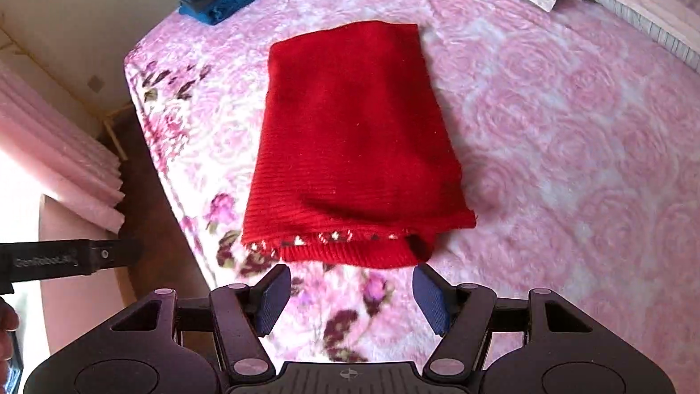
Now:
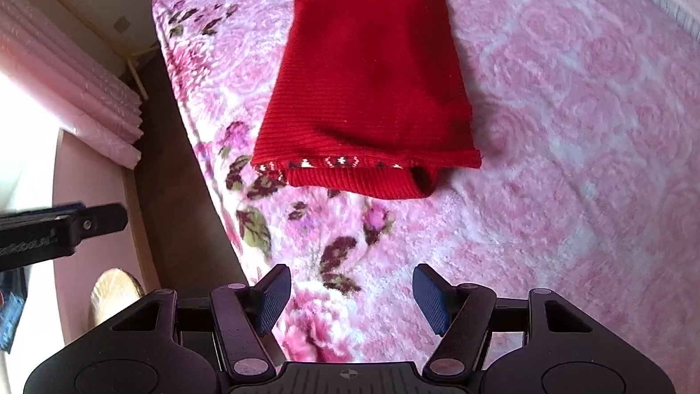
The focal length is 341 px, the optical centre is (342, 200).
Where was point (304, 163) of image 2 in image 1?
[296, 241]
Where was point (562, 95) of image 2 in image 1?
[548, 137]
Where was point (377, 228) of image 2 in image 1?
[378, 298]
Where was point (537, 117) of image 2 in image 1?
[526, 164]
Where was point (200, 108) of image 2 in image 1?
[181, 179]
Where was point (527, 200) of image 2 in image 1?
[524, 252]
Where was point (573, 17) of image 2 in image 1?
[550, 51]
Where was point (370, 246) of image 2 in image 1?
[372, 317]
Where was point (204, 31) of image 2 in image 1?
[179, 95]
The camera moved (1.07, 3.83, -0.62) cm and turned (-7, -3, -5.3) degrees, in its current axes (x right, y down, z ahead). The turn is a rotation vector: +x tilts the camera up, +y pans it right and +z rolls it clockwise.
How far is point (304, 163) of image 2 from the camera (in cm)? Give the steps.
In image 1: (296, 241)
Lens distortion: small
With the camera's turn undone = (296, 241) rotated by (7, 3, 5.3) degrees = (313, 196)
Disparity in y = 196 - 163 = 33 px
Pixels from centre = 196 - 200 = -4 px
Depth = (focal length × move down - pixels from centre × move ahead) / disparity = (341 × 3.83 - (-4) × (-0.62)) / 33 = (1306.03 - 2.48) / 33 = 1303.55 / 33 = 39.5 cm
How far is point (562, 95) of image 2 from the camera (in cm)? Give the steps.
In image 1: (548, 137)
Lens distortion: too large to triangulate
Depth ≈ 39.2 cm
